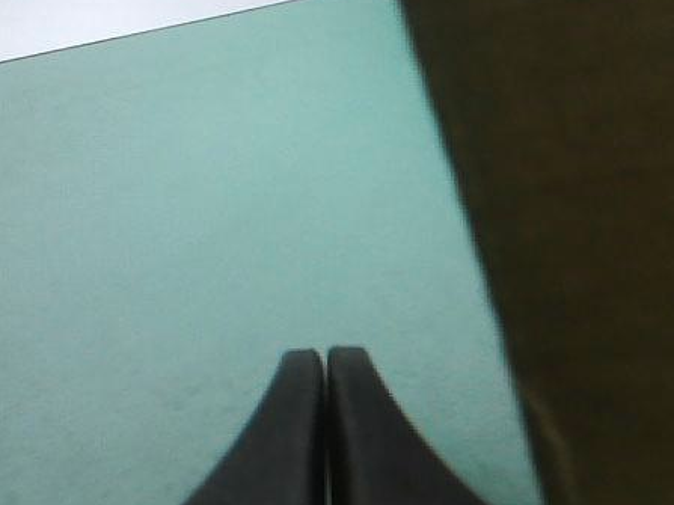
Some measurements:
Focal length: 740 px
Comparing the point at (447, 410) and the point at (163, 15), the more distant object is the point at (163, 15).
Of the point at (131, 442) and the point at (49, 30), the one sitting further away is the point at (49, 30).
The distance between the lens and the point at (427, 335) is forty-seven centimetres.
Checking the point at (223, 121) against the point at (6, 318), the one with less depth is the point at (6, 318).
